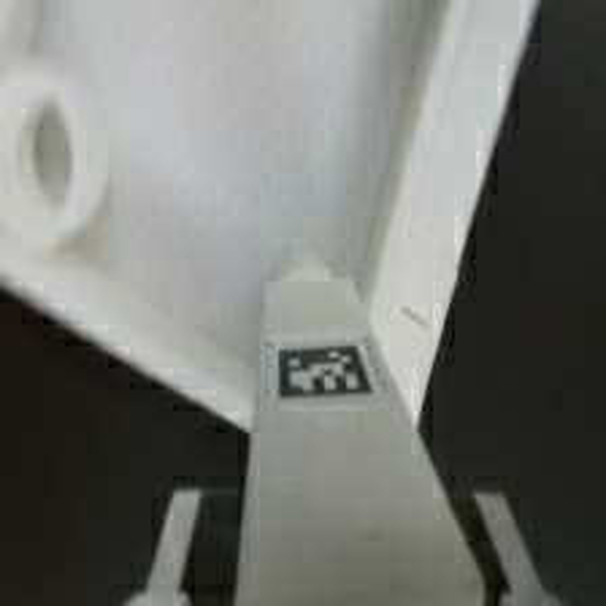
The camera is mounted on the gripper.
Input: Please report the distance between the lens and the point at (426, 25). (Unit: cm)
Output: About 18 cm.
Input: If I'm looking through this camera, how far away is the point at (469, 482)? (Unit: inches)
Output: About 8 in.
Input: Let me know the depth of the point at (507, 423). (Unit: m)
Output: About 0.20 m.
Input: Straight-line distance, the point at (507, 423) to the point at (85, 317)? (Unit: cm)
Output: About 18 cm.
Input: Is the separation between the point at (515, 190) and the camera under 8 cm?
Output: No.
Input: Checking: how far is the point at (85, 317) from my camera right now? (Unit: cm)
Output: About 15 cm.
